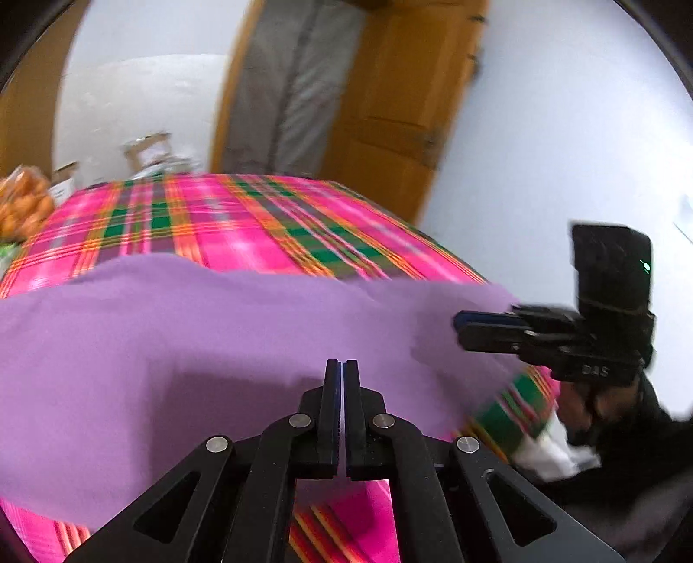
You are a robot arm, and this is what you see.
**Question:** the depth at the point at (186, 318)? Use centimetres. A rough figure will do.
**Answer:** 18 cm

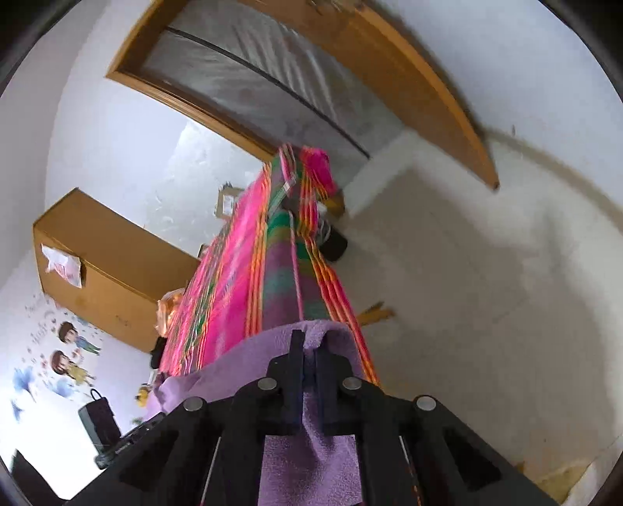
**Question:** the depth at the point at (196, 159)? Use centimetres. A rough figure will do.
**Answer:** 127 cm

